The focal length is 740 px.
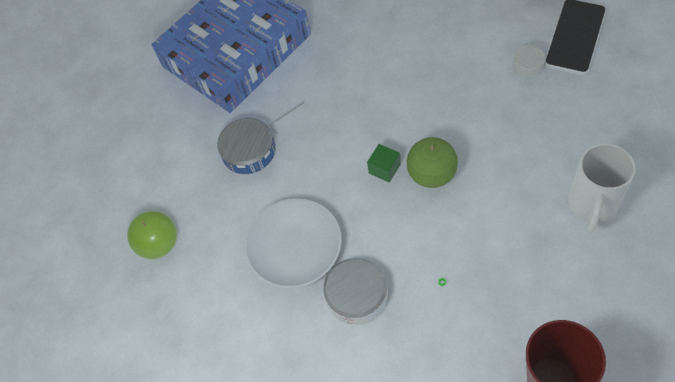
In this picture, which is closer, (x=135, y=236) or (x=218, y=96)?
(x=135, y=236)

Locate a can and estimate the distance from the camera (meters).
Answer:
[356,290], 0.985 meters

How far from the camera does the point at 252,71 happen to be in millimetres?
1176

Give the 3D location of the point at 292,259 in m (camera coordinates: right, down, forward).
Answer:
(-0.064, 0.096, 1.052)

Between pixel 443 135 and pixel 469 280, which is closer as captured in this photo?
pixel 469 280

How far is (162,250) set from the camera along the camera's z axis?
1044mm

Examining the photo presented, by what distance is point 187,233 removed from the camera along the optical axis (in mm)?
1095

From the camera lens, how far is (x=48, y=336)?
104.1cm

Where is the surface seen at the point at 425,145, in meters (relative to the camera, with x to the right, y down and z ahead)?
(0.124, -0.064, 1.045)

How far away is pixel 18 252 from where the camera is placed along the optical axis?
1112 millimetres

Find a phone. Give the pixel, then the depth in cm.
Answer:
[575, 37], 117.8 cm

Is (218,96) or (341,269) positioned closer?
(341,269)

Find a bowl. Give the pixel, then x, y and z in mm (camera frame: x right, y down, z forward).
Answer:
(292, 243), at (-64, 75, 1064)

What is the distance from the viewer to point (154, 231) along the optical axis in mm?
1033

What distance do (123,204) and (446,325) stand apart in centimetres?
51.6

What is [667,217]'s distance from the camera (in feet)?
3.357

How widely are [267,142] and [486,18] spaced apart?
1.395 ft

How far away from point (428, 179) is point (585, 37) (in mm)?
374

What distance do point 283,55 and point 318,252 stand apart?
359 mm

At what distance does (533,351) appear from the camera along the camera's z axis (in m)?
0.898
